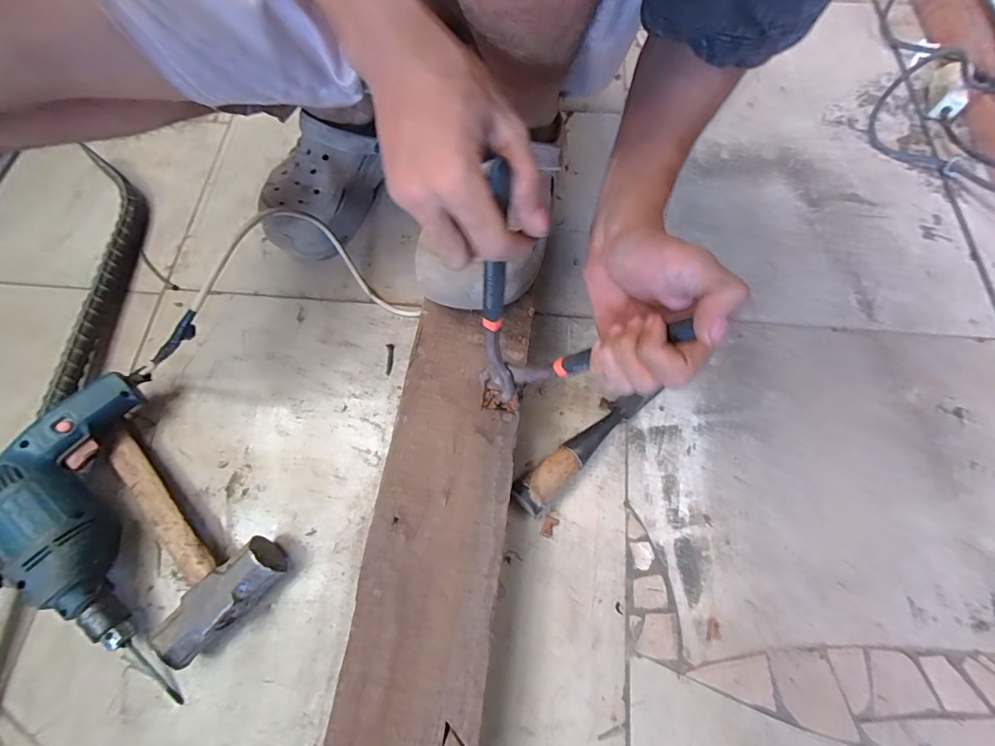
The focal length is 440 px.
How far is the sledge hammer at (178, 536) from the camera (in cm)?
44.9
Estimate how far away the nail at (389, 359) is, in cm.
52.6
